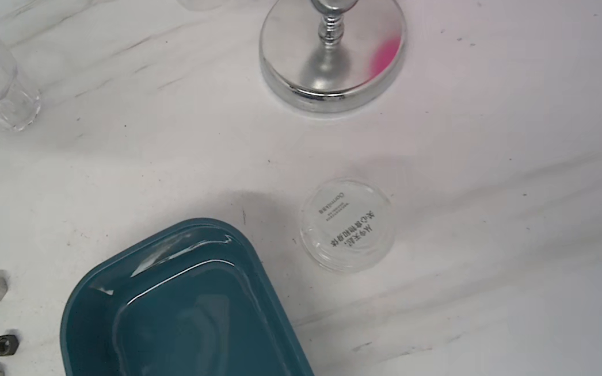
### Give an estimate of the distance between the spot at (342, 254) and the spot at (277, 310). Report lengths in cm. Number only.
6.2

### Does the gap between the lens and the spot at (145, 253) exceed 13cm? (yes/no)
yes

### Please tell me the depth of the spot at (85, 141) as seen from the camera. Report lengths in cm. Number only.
39.9

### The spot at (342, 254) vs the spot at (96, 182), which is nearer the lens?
spot at (342, 254)

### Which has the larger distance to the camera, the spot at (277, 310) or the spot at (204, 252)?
spot at (204, 252)

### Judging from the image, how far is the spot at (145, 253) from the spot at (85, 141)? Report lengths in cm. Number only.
18.0

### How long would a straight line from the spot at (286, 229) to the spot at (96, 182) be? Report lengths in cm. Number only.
20.6

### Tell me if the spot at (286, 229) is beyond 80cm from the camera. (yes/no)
no

